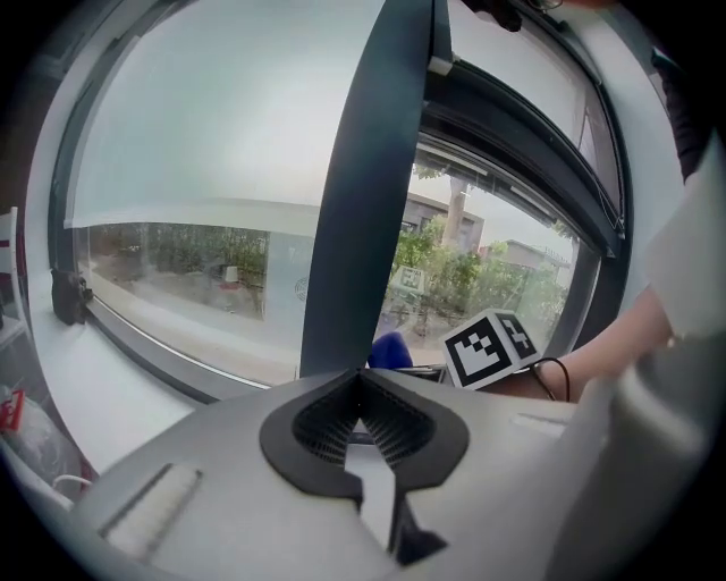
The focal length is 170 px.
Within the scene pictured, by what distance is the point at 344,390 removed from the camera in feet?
0.30

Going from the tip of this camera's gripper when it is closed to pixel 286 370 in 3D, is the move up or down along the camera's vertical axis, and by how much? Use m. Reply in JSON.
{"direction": "down", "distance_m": 0.135}

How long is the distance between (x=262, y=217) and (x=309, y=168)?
12.0 centimetres

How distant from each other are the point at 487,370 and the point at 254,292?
39.4cm

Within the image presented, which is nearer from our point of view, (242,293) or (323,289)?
(323,289)

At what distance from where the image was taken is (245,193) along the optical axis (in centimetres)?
25.5

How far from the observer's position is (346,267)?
0.16 m

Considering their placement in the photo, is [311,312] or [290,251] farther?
[290,251]

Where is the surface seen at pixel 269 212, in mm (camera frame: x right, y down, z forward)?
(-164, -139, 273)

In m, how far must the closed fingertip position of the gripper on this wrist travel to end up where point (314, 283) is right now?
0.09

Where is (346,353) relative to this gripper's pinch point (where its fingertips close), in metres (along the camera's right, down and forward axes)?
(-0.024, 0.018, 0.074)

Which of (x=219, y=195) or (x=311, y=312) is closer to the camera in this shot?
(x=311, y=312)

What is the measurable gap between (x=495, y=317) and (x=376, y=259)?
0.13m

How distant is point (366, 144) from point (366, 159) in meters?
0.01

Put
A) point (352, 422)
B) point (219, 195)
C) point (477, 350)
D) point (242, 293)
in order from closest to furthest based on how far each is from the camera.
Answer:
point (352, 422), point (477, 350), point (219, 195), point (242, 293)

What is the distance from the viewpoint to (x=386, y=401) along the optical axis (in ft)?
0.26

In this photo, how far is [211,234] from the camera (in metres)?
0.28

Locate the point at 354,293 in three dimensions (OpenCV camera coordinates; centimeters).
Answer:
(-0.6, 0.4, 16.6)

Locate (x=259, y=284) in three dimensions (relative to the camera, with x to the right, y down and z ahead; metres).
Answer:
(-0.206, -0.011, 0.319)

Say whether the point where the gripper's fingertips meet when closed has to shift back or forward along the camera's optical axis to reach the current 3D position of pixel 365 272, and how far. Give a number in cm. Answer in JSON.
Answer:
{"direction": "forward", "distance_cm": 5.2}

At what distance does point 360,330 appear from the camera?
17.7cm

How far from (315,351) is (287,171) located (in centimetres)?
29.0

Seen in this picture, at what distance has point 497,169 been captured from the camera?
0.797 ft

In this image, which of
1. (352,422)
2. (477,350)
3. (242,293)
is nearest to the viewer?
(352,422)

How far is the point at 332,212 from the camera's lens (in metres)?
0.14

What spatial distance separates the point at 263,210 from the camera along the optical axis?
0.887 ft

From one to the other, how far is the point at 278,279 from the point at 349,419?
0.29 metres
